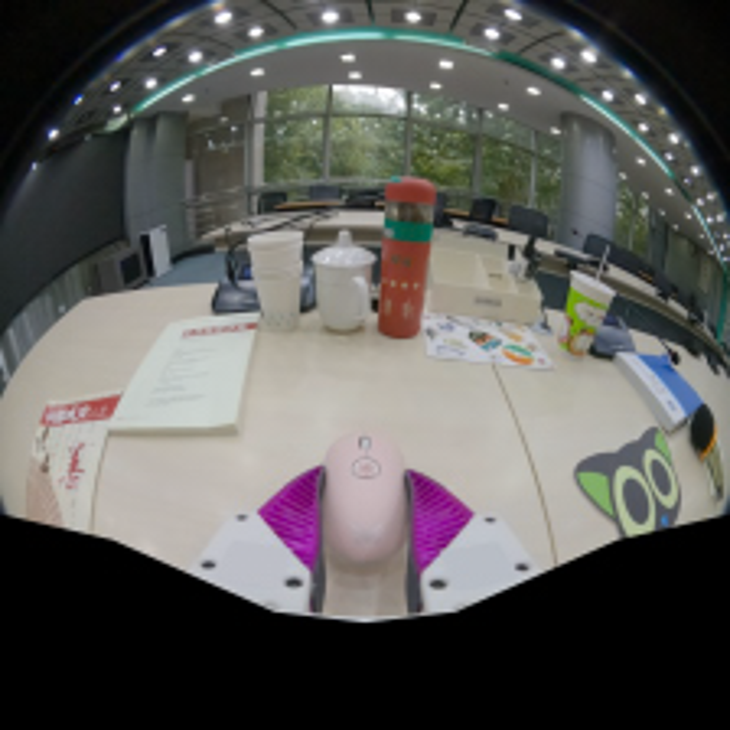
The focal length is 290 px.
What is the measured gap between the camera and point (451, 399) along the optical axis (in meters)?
0.307

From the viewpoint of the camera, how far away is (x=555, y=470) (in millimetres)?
219

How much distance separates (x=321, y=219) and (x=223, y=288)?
1.269 meters

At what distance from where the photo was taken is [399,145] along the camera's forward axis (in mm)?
3827

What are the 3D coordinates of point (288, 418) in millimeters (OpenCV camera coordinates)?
(-77, 54, 274)

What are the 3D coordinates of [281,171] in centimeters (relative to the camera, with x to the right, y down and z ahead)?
(-148.4, -342.5, 404.6)

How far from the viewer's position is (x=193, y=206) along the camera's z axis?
3.924m

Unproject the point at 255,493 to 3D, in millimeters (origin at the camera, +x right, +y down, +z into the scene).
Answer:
(-88, 104, 201)

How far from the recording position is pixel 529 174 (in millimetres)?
3887

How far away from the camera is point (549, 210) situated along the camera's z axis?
421.5cm

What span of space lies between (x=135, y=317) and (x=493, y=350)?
700 mm

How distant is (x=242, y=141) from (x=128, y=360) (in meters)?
5.235

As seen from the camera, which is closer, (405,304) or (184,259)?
(405,304)

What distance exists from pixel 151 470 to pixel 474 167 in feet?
18.805

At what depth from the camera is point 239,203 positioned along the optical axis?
4114 millimetres

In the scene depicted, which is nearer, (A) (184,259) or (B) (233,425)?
(B) (233,425)

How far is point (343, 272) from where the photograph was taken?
348 millimetres

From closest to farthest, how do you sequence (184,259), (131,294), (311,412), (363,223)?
1. (311,412)
2. (131,294)
3. (363,223)
4. (184,259)

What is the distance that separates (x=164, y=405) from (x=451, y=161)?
18.117 feet

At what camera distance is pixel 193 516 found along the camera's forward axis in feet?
0.566

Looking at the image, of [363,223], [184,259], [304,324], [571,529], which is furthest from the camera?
[184,259]

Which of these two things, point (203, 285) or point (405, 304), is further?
point (203, 285)

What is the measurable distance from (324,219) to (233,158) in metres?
4.002
